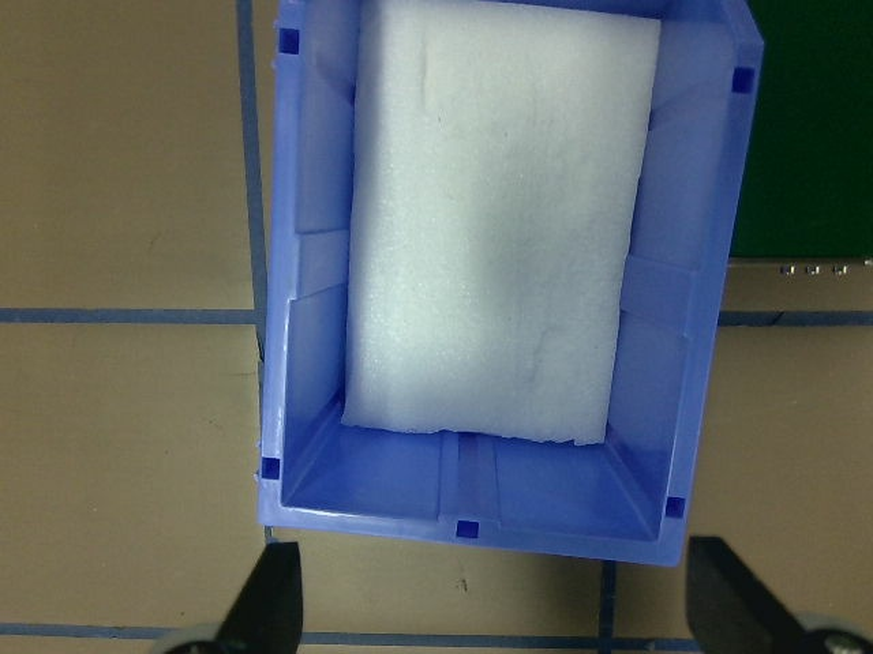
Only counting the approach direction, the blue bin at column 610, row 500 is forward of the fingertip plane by 17.3 cm.
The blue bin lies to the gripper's right.
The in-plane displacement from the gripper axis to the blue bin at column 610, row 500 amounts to 7.7 cm to the right and 5.4 cm down.
